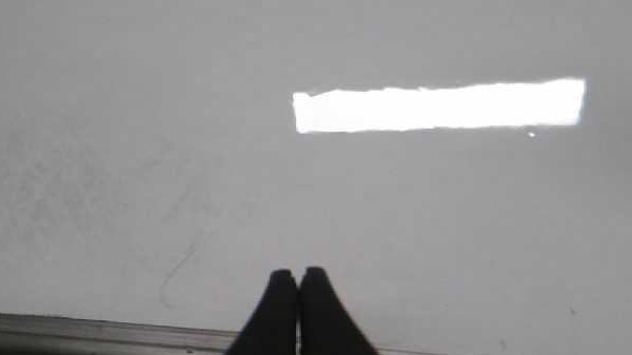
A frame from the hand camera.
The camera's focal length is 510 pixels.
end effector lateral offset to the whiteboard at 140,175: left 4 in
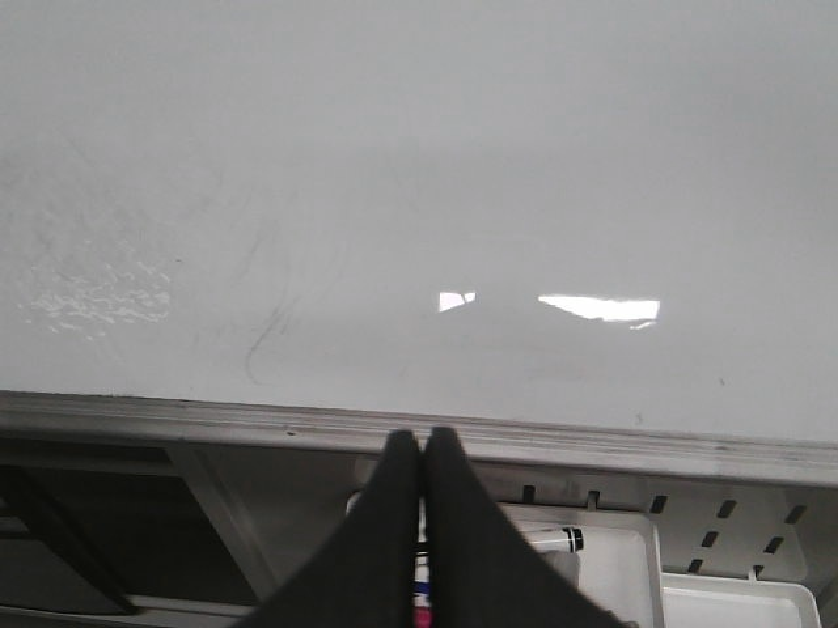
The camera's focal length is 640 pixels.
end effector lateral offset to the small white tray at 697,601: right 8 in
